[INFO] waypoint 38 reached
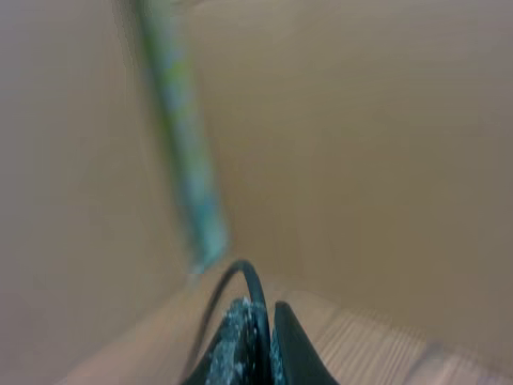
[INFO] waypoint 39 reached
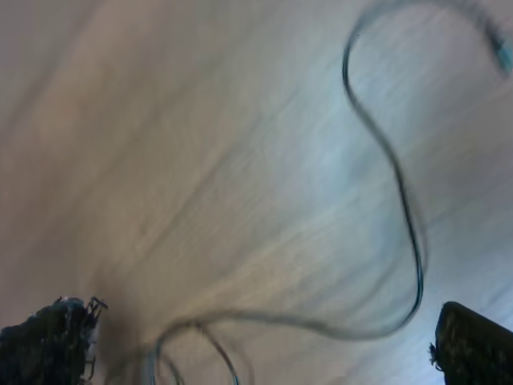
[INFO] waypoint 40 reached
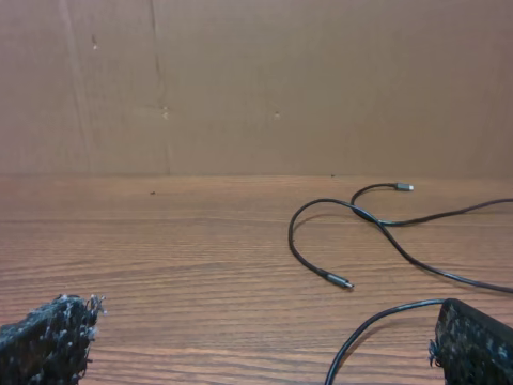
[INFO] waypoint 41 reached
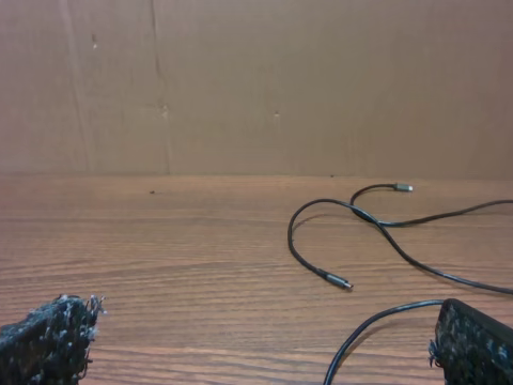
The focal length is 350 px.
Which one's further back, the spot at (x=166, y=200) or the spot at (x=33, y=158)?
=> spot at (x=33, y=158)
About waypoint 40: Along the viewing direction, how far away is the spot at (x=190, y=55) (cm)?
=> 56
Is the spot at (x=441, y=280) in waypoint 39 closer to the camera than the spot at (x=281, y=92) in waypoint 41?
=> Yep
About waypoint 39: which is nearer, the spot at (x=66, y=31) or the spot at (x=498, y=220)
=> spot at (x=498, y=220)
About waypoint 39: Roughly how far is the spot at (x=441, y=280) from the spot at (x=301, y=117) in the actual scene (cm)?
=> 22
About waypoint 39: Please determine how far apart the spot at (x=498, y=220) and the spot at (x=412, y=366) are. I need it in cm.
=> 18
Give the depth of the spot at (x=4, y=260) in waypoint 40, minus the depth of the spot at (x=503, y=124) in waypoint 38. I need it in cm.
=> 14
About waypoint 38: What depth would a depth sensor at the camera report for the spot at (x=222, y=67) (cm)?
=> 45
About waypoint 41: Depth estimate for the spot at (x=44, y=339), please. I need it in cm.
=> 7
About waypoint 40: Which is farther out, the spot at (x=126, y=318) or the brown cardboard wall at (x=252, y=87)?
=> brown cardboard wall at (x=252, y=87)
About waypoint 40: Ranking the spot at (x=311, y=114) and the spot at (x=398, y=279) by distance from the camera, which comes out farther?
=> spot at (x=311, y=114)
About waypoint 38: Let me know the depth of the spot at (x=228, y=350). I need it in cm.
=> 7
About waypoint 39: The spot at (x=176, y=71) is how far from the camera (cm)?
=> 41
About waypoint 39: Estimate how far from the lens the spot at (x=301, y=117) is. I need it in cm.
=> 37
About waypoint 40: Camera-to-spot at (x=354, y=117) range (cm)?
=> 58
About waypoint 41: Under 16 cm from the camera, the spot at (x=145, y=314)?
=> Nope
